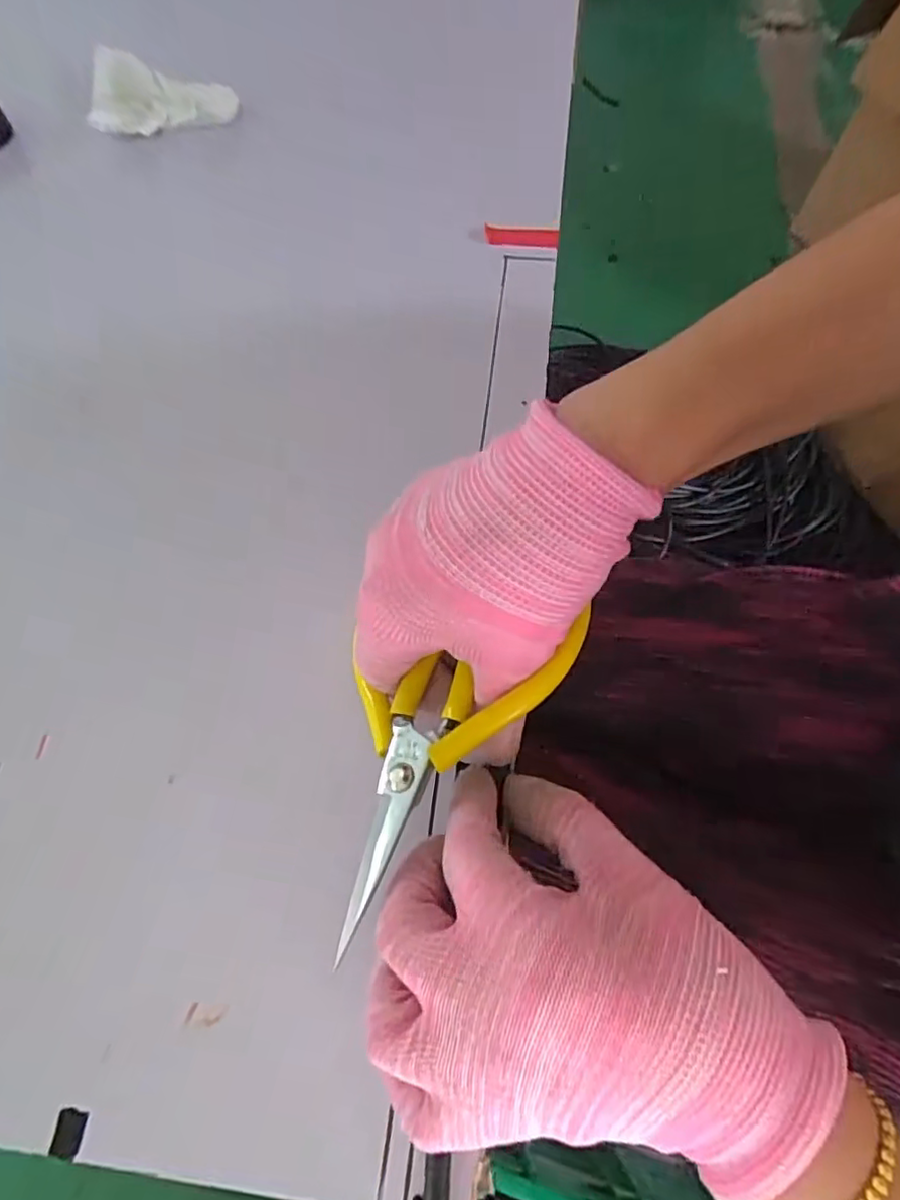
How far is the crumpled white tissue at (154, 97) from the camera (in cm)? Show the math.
Endpoints: (91, 84), (237, 115)
Real size ≈ 10.5 cm
Size in the image = √((237 - 91)² + (115 - 84)²) = 149 px
Focal length ≈ 620 px
Depth = focal length × real size / size in the image = 620 × 10.5 / 149 = 43.7 cm
